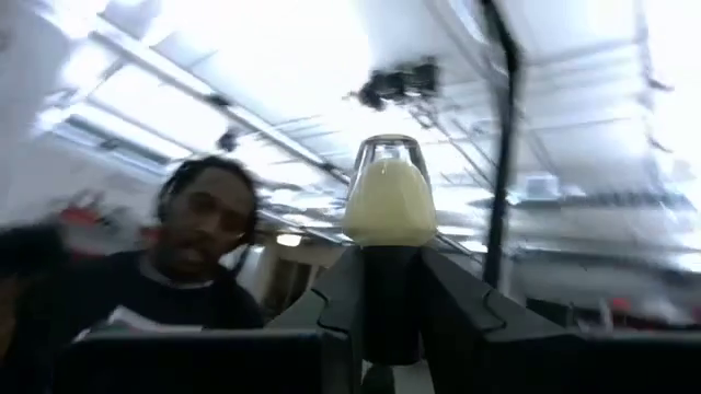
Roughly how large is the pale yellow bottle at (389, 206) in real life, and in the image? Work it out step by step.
Real span ≈ 2.4 cm
Edges: (389, 159), (389, 245)
Apparent span = 245 − 159 = 86 px
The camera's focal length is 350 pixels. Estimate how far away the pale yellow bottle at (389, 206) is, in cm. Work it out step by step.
Depth = focal length × real span / apparent span = 350 × 2.4 / 86 = 9.8 cm
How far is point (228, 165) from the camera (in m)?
0.614
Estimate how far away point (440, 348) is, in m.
0.077
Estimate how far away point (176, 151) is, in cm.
326.1
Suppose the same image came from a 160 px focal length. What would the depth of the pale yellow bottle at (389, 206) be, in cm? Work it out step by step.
Depth = focal length × real span / apparent span = 160 × 2.4 / 86 = 4.5 cm
